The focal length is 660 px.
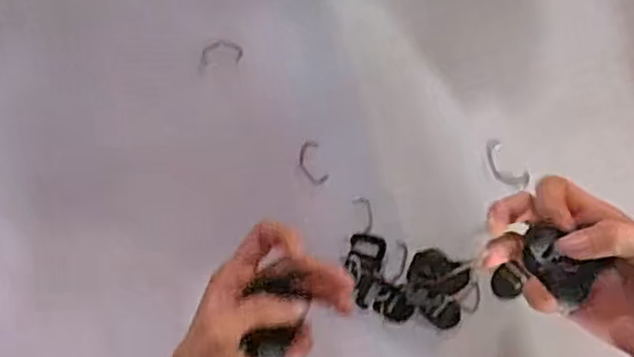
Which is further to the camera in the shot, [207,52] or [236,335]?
[207,52]

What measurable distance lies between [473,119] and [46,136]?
1.062 ft

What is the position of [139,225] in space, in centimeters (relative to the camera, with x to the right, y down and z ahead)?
(-13.7, 3.6, 50.9)

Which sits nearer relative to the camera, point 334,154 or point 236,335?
point 236,335

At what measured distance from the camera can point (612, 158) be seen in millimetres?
483

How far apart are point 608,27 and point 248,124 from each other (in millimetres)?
274

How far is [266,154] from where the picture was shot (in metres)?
0.49

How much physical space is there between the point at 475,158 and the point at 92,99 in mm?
294

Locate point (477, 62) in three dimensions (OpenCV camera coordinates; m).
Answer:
(0.119, -0.086, 0.493)

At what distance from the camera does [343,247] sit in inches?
19.08

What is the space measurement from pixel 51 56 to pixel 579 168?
15.96 inches

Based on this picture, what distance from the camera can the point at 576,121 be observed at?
488 mm

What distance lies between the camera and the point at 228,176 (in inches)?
19.61

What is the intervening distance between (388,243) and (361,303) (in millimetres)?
48

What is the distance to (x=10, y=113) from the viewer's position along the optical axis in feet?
1.67

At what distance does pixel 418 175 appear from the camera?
1.596 ft

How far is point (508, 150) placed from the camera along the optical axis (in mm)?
484

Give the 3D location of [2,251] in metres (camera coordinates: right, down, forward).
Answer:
(-0.241, 0.055, 0.506)

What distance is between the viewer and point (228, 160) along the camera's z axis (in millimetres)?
499

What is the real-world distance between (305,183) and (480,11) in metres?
0.18
